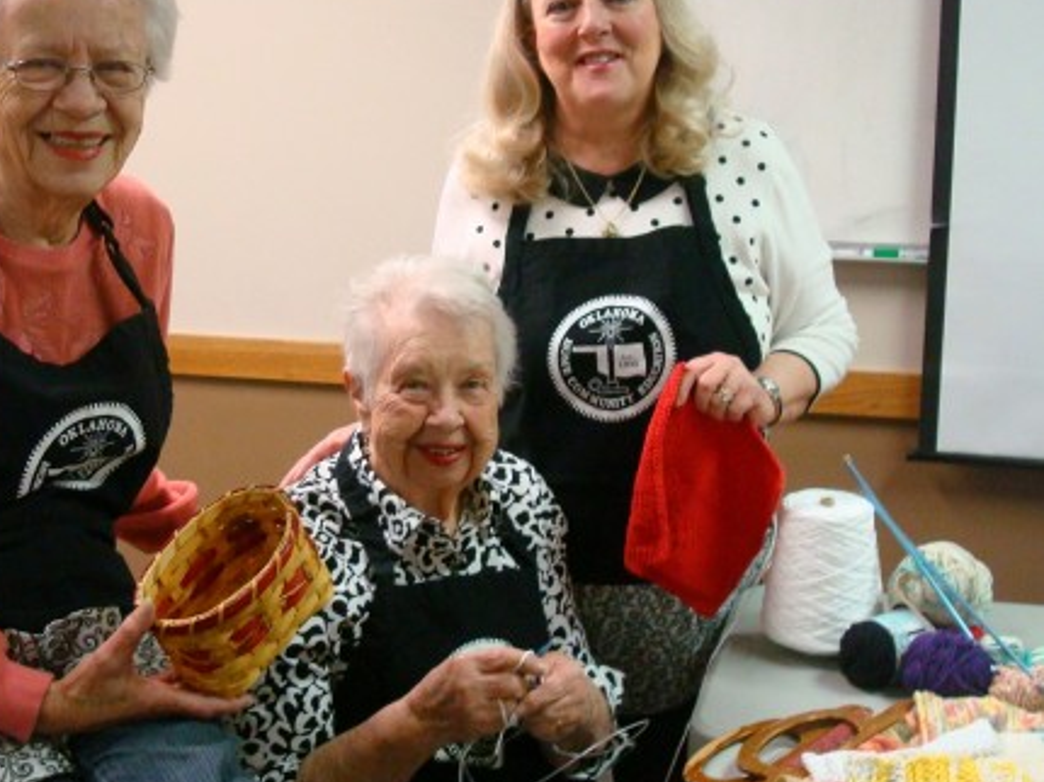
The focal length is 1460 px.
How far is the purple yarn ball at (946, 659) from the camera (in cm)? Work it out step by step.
Edges: (899, 663), (994, 663)
Actual size ≈ 11.0 cm
Size in the image = 994 − 899 = 95 px
Depth = focal length × actual size ÷ size in the image = 1460 × 11.0 ÷ 95 = 169.1 cm
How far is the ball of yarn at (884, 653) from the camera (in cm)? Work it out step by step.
Edges: (905, 607), (857, 688)
Actual size ≈ 11.3 cm
Size in the image = √((905 − 857)² + (688 − 607)²) = 94 px
Depth = focal length × actual size ÷ size in the image = 1460 × 11.3 ÷ 94 = 175.5 cm
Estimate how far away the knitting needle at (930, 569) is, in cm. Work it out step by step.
Edges: (843, 459), (1025, 672)
Actual size ≈ 36.0 cm
Size in the image = √((1025 − 843)² + (672 − 459)²) = 280 px
Depth = focal length × actual size ÷ size in the image = 1460 × 36.0 ÷ 280 = 187.7 cm
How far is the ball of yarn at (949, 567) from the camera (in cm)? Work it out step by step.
Edges: (886, 584), (994, 584)
Actual size ≈ 14.2 cm
Size in the image = 994 − 886 = 108 px
Depth = focal length × actual size ÷ size in the image = 1460 × 14.2 ÷ 108 = 192.0 cm
